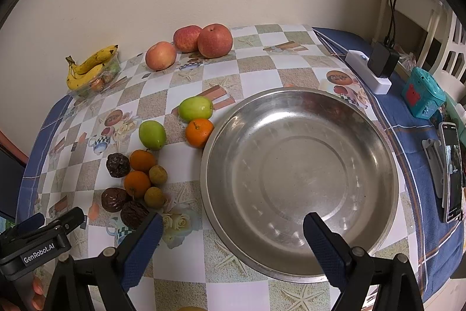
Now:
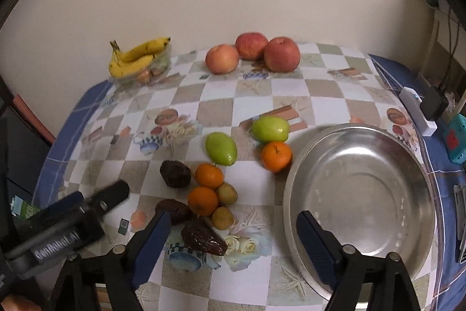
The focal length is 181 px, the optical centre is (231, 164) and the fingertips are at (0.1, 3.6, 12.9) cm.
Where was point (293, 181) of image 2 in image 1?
[210, 153]
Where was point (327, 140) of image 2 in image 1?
[247, 108]
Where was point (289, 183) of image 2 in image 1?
[205, 155]
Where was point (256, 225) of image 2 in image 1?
[186, 201]
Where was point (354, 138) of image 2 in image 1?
[282, 102]
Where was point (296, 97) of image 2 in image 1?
[225, 76]
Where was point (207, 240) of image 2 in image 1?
[140, 218]
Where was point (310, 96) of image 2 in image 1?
[239, 73]
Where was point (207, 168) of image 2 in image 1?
[138, 153]
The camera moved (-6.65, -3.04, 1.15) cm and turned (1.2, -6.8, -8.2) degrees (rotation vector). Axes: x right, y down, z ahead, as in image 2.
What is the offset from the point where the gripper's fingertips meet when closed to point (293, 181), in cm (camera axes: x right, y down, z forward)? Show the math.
Same point in image 1: (210, 153)
Lens distortion: small
Without the rotation = (210, 153) rotated by (-1.2, 6.8, 8.2) degrees = (233, 156)
Shift in x = 233 − 293 = -60 px
Pixels from centre = 233 − 231 = 2 px
Depth = (focal length × move right − pixels from centre × move ahead) / shift = (181 × (-6.65) − 2 × 1.15) / (-60) = (-1203.65 − 2.3) / (-60) = -1205.95 / (-60) = 20.1 cm
Right of the camera ≈ 7.2 cm
Down from the camera ≈ 2.0 cm
From the fingertips = (right, down, depth) − fingertips = (7.2, 2.0, 20.1) − (0.1, 3.6, 12.9) = (7.1, -1.6, 7.2) cm
Would closing now pinch that exact spot? no
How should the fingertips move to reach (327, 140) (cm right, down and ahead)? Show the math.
Same point in image 1: (247, 108)
Lens distortion: too large to triangulate
Estimated depth ≈ 21.5 cm
Right of the camera ≈ 12.7 cm
Down from the camera ≈ -3.2 cm
From the fingertips = (right, down, depth) − fingertips = (12.7, -3.2, 21.5) − (0.1, 3.6, 12.9) = (12.6, -6.8, 8.6) cm
Would closing now pinch that exact spot? no
